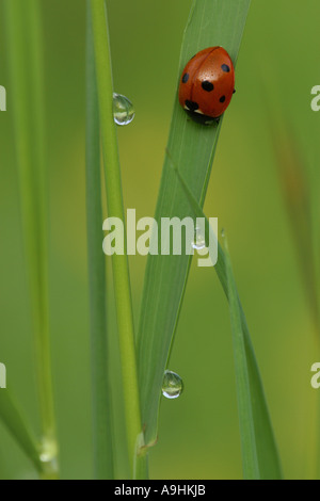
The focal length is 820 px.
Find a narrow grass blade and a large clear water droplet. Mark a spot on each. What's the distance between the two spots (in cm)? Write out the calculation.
Narrow grass blade: at (245, 373), depth ≈ 5.8 cm
Large clear water droplet: at (123, 110), depth ≈ 6.2 cm
Gap across the image ≈ 2.1 cm
Depth gap = 6.2 - 5.8 = 0.4 cm
Total distance = √(gap across the image² + depth gap²) = √(2.1² + 0.4²) = 2.1 cm
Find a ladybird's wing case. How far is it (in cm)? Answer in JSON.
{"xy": [214, 83], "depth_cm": 7.9}
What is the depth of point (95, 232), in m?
0.06
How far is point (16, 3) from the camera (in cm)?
6.8
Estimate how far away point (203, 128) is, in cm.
6.5
